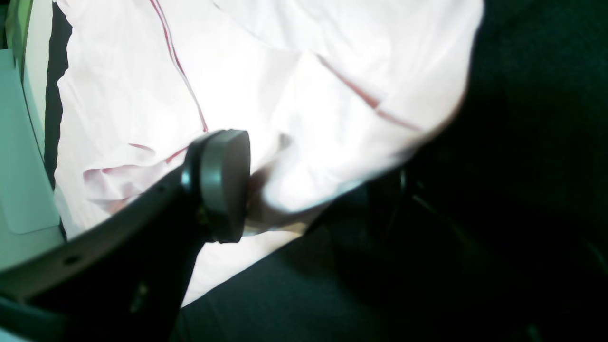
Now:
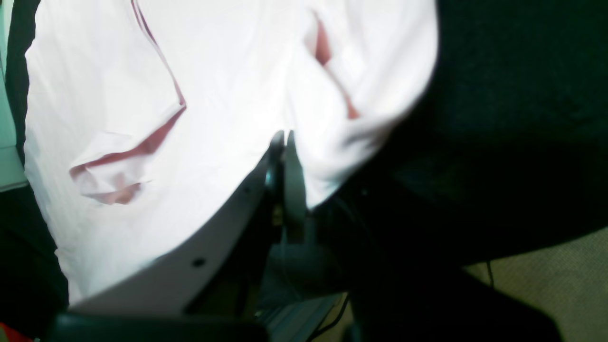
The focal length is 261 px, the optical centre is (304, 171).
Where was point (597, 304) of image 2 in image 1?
out of view
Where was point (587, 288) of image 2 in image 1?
out of view
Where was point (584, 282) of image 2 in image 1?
out of view
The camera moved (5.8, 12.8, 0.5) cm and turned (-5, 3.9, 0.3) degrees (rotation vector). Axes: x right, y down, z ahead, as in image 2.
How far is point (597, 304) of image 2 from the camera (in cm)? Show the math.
In image 1: out of view, so can't triangulate
Depth ≈ 59.9 cm
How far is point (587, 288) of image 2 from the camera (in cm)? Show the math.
In image 1: out of view, so can't triangulate
Depth ≈ 60.3 cm
